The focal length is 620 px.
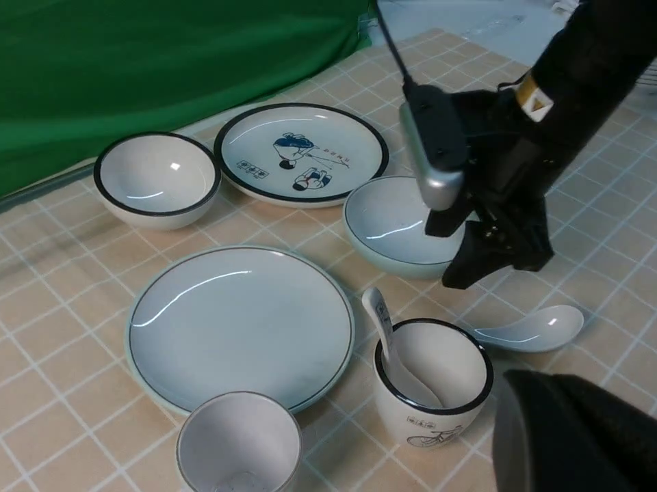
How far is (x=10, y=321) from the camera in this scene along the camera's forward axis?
494mm

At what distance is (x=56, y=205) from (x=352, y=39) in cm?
47.8

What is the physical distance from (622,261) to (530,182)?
0.263 metres

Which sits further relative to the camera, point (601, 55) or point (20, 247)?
point (20, 247)

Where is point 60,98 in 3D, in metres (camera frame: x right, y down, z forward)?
(-0.265, -0.146, 0.611)

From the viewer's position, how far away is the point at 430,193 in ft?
1.239

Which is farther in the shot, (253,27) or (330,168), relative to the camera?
(253,27)

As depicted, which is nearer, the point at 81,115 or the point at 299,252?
the point at 299,252

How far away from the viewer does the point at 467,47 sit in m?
0.947

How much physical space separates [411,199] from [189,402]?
325 mm

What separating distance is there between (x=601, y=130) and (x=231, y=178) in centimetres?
48.4

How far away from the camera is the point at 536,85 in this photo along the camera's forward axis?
1.262 feet

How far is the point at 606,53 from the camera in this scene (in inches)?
13.84

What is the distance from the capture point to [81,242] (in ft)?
1.863

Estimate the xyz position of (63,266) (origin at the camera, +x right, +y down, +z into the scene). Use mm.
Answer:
(-234, 18, 543)

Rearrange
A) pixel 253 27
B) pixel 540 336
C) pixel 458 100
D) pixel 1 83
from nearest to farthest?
pixel 458 100 < pixel 540 336 < pixel 1 83 < pixel 253 27

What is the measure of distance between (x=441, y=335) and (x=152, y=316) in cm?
22.9

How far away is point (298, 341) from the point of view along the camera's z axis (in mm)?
498

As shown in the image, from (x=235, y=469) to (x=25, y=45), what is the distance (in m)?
0.423

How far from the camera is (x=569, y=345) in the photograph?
1.736 ft

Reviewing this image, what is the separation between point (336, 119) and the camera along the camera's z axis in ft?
2.401

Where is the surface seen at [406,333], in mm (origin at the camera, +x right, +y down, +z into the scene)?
(55, 61, 432)

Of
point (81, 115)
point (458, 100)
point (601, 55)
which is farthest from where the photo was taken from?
point (81, 115)
